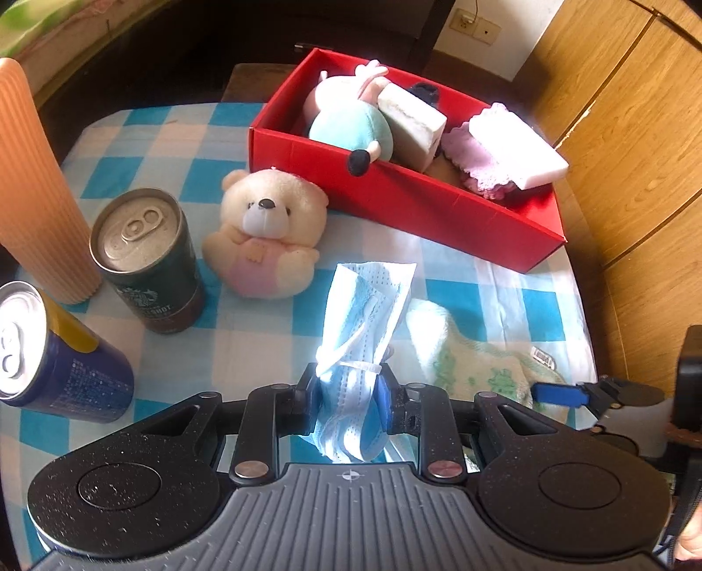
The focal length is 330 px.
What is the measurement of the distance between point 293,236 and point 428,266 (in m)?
0.123

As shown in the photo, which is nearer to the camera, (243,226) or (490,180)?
(243,226)

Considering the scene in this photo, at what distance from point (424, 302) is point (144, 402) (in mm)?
217

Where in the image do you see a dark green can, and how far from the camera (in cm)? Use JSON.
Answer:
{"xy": [147, 259], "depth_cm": 13.4}

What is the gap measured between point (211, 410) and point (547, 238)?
0.920 ft

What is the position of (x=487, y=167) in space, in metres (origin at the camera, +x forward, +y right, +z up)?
(0.282, 0.133, 0.126)

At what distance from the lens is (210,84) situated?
2.208 feet

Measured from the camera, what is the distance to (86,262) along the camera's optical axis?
170 millimetres

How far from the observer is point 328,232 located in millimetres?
272

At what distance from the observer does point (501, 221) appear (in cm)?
24.6

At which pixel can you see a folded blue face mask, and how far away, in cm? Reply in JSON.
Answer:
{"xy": [364, 308], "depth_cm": 13.1}

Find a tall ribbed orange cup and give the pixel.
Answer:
(35, 193)

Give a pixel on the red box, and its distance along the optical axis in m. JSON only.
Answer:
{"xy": [439, 207], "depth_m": 0.251}

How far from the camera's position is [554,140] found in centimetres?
75.1

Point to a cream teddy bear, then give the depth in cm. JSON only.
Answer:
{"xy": [266, 231], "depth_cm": 20.5}

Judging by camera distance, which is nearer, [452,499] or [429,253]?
[452,499]

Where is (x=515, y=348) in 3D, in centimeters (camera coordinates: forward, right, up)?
(26.9, 15.0, -4.6)

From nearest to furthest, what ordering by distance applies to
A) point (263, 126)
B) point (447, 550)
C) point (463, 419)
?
point (447, 550) < point (463, 419) < point (263, 126)

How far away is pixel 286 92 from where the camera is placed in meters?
0.251

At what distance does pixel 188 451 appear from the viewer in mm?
62

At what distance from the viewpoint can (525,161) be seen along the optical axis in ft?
0.826

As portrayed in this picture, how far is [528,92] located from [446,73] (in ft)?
0.995
